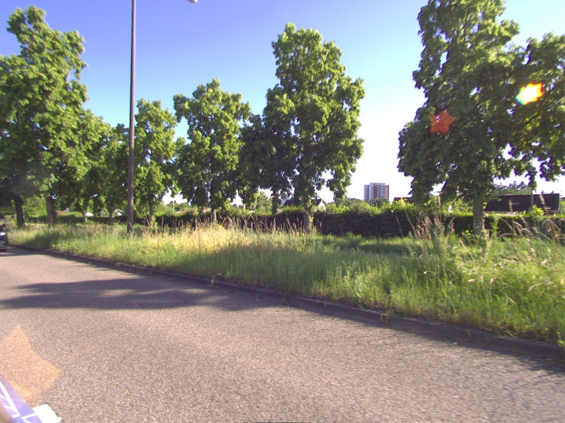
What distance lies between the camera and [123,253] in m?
10.8

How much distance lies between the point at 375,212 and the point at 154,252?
20.1 metres

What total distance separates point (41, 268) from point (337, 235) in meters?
21.2

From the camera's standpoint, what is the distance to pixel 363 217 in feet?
89.0

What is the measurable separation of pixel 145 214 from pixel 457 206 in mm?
50413

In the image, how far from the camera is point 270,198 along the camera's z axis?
86.4ft

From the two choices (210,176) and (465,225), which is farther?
(210,176)

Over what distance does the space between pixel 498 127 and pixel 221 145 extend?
2273 cm

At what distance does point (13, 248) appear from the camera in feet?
59.6

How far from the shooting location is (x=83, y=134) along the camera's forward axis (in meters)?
21.5

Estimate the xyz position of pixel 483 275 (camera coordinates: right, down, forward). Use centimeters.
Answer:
(281, 87, 494)

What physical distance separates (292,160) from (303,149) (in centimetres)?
163

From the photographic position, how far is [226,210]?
3796cm

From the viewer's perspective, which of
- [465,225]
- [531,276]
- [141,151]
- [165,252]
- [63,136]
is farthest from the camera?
[141,151]

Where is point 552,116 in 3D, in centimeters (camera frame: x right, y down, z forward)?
(1154, -396, 1513)

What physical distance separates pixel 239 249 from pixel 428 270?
428 centimetres

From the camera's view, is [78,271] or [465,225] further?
[465,225]

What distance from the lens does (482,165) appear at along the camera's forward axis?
618 inches

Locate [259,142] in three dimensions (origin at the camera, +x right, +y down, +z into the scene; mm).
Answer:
(-1561, -4542, 23765)

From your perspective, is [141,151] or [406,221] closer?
[406,221]

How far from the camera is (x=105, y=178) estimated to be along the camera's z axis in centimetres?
2275

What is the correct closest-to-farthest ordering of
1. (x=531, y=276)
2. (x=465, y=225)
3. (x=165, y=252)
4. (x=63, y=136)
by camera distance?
(x=531, y=276)
(x=165, y=252)
(x=63, y=136)
(x=465, y=225)

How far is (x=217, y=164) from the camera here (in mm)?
32564
